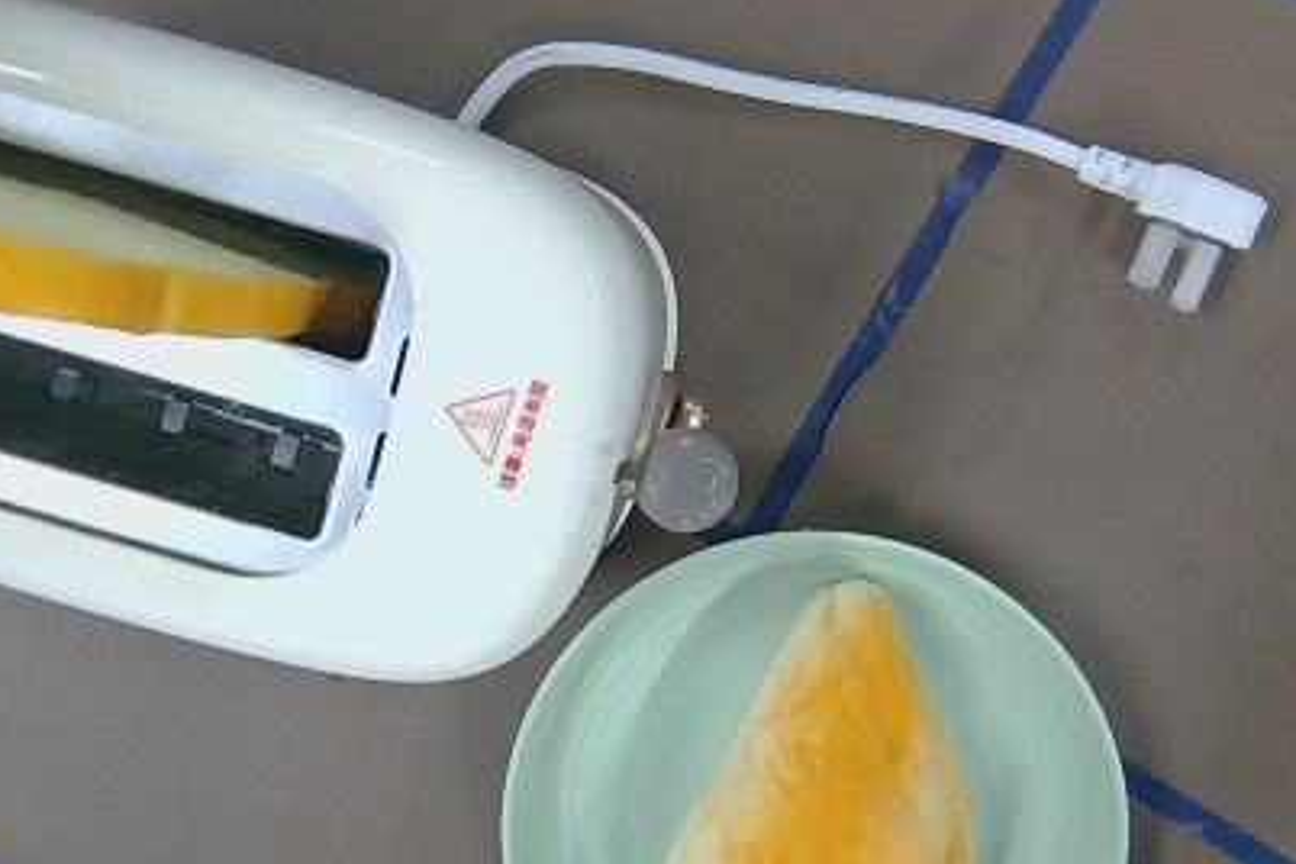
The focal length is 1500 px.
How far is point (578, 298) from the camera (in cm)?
32.7
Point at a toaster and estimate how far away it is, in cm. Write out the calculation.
Pixel: (382, 498)
Endpoints: (116, 618), (276, 67)
Apparent size = √((276 - 116)² + (618 - 67)²) = 574 px
Actual size ≈ 12.9 cm
Distance from the camera = focal length × actual size / apparent size = 1500 × 12.9 / 574 = 33.7 cm
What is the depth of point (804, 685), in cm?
45.5
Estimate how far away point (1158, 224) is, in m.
0.452
